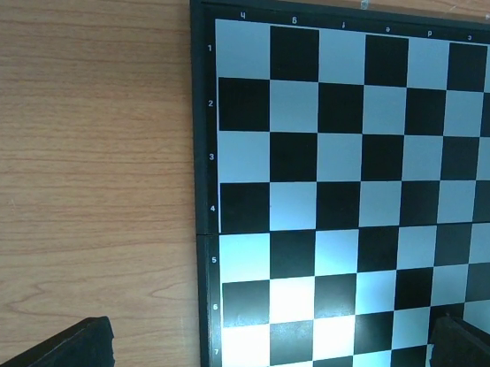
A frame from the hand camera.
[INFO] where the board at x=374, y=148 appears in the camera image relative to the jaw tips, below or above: Above.
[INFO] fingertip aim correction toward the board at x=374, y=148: 3 in right; 1 in up.
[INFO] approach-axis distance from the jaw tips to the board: 6 in.
